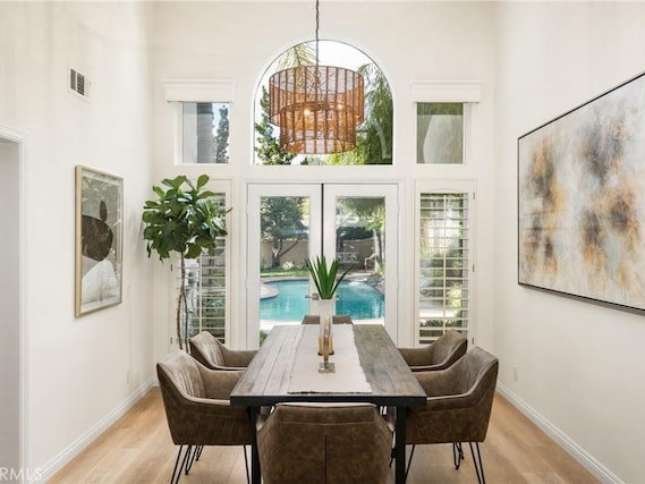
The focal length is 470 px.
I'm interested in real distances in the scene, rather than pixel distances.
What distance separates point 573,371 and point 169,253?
3.50m

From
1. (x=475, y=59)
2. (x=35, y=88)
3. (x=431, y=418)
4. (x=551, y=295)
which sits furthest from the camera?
(x=475, y=59)

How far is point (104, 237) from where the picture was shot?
3.67 metres

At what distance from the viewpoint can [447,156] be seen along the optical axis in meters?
4.88

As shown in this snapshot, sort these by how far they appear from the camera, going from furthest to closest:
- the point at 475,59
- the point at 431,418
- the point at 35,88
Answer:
1. the point at 475,59
2. the point at 35,88
3. the point at 431,418

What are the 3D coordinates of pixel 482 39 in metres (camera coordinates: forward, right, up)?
(4.78, 1.62, 2.05)

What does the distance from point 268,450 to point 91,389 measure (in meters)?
2.09

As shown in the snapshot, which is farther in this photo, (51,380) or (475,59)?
(475,59)

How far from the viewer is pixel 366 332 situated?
3.61m

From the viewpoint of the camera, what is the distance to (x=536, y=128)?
3711mm

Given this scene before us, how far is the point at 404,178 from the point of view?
4.80 metres

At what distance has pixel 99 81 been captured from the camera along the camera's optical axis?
365 centimetres

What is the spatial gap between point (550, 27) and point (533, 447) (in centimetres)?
310

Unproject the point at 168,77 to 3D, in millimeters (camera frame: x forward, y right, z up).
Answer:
(4802, -1560, 1663)

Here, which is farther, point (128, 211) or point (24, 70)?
point (128, 211)

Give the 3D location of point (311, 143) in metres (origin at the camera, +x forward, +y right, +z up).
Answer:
(3.36, -0.08, 0.70)

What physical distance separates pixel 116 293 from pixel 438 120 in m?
3.48

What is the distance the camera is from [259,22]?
4.84 m

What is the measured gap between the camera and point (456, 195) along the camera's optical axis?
4.81 metres

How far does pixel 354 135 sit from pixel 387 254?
1877mm

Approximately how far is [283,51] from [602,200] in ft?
11.1

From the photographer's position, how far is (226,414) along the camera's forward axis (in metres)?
2.37

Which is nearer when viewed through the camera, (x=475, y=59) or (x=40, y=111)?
(x=40, y=111)
